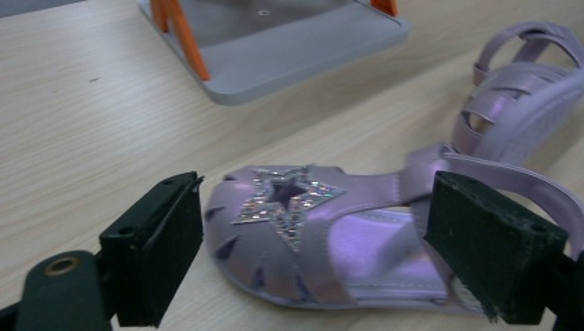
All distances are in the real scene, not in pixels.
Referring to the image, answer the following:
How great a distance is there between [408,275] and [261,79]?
197mm

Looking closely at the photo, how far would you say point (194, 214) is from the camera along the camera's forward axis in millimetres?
92

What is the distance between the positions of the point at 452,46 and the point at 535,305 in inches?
13.15

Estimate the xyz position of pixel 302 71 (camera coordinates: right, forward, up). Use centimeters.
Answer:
(0.9, 27.5, 8.7)

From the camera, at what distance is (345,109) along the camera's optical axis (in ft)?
0.824

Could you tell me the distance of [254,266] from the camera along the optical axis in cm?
13.5

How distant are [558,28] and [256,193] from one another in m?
0.243

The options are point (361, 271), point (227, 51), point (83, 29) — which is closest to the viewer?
point (361, 271)

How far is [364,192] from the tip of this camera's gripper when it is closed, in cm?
3.0

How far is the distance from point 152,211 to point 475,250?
3.15 inches

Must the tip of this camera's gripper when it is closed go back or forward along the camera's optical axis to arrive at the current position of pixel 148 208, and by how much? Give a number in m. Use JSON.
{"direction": "back", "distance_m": 0.041}

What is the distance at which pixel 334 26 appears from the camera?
333 mm

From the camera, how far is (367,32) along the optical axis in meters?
0.325

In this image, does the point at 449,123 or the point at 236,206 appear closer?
the point at 236,206

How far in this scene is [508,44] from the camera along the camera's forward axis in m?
0.334

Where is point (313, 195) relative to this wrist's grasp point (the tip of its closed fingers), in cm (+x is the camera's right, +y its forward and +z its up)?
(0.0, 2.4, -0.6)

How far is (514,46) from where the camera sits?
0.332 m

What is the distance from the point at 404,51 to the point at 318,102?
0.435 feet

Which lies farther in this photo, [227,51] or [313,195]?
[227,51]

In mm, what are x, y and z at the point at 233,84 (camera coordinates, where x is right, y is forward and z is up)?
(-50, 256, 69)

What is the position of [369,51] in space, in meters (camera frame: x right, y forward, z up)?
(0.081, 0.310, 0.119)

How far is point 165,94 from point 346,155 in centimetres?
16.4

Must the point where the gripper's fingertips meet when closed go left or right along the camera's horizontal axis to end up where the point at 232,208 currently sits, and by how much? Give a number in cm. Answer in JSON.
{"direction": "left", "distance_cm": 3.8}

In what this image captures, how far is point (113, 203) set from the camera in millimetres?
184

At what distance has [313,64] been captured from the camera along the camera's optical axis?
28.2 centimetres

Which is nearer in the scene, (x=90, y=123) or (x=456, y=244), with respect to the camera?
(x=456, y=244)

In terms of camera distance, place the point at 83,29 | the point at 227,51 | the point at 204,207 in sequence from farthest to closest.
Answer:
the point at 83,29, the point at 227,51, the point at 204,207
